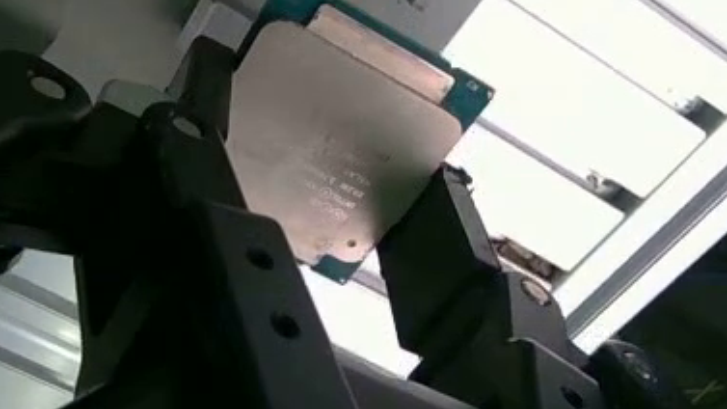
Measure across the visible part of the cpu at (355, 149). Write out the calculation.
Physical span: about 4.2 cm
Edge pixels: (234, 75), (421, 190)
Span in pixels = sqrt((421 - 234)^2 + (190 - 75)^2) = 220 px
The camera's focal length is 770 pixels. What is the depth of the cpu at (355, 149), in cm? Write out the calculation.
Depth = focal length * physical span / span in pixels = 770 * 4.2 / 220 = 14.7 cm
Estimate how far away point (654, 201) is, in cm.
27.7
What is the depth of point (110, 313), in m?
0.10
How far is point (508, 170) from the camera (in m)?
0.27
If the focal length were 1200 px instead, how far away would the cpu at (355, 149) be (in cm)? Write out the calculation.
Depth = focal length * physical span / span in pixels = 1200 * 4.2 / 220 = 22.9 cm
